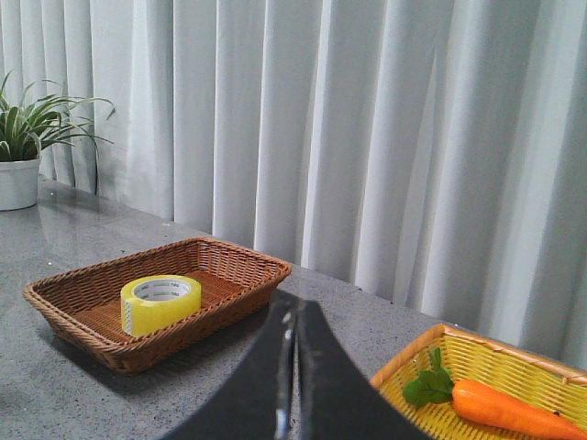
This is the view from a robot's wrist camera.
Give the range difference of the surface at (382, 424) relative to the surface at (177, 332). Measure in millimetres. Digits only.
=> -488
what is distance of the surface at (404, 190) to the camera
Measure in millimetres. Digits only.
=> 801
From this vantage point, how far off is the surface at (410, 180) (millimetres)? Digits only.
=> 796
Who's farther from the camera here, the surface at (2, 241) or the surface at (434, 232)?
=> surface at (2, 241)
